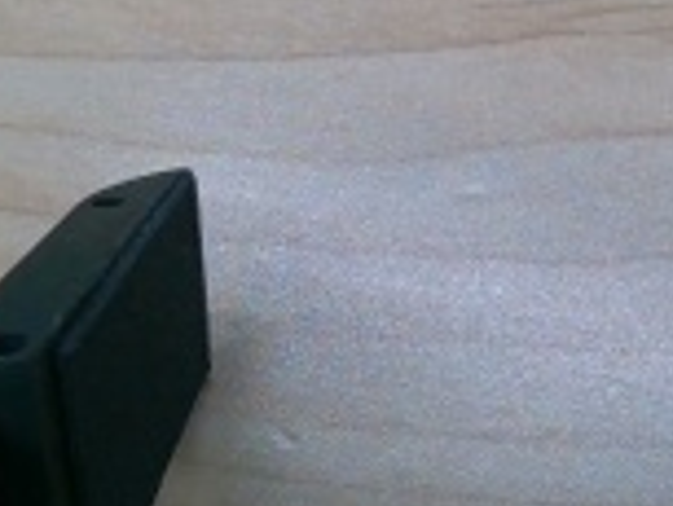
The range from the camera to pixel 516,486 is 0.099 metres.
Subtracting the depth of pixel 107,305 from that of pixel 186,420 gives 0.030 metres.
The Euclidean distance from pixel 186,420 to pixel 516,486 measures 0.035 metres.
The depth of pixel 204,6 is 0.129 metres.
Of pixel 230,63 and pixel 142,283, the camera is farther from pixel 230,63.
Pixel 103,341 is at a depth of 0.072 metres.
